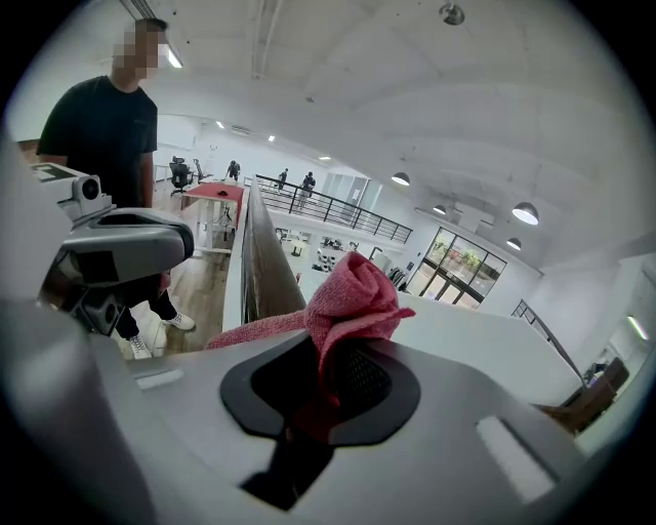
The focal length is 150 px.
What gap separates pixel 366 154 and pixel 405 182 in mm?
1583

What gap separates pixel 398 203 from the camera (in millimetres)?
5639

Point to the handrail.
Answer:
(269, 272)

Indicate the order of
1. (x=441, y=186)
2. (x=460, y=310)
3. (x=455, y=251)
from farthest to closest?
(x=455, y=251), (x=441, y=186), (x=460, y=310)

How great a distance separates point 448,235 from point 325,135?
233.36 inches

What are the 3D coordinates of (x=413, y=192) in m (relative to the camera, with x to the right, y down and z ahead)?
(3.331, -2.436, 5.301)

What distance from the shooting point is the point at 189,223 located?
2029 millimetres

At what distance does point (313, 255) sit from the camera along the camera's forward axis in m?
5.058

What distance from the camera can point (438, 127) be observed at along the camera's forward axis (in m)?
2.165

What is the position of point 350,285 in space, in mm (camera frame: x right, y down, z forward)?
(13, 18, 90)

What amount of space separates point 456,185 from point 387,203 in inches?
96.91

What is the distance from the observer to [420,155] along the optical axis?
340.4 centimetres

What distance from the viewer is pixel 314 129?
128.57 inches

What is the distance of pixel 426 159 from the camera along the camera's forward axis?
3430 mm

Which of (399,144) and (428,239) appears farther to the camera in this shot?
(428,239)

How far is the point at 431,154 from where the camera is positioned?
3.127 m

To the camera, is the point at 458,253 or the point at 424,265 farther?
the point at 424,265

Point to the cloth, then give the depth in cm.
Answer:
[349, 304], 8.9 cm

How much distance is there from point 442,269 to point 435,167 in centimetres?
403.4
